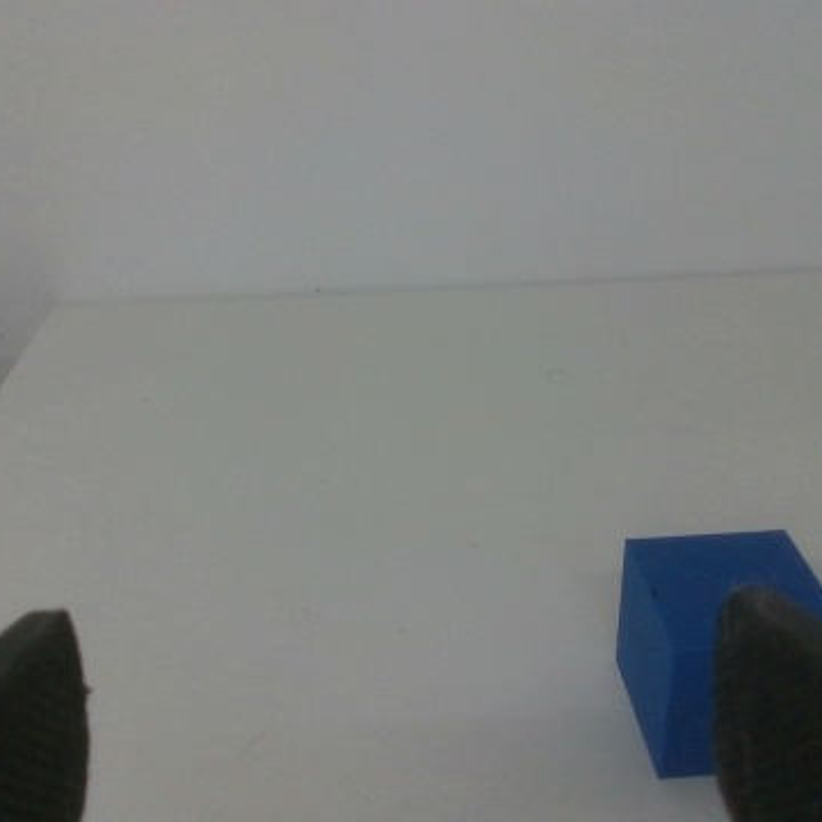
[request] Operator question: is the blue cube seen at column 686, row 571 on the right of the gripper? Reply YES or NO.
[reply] YES
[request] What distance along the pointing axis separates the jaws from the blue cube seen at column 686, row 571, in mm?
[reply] around 167 mm
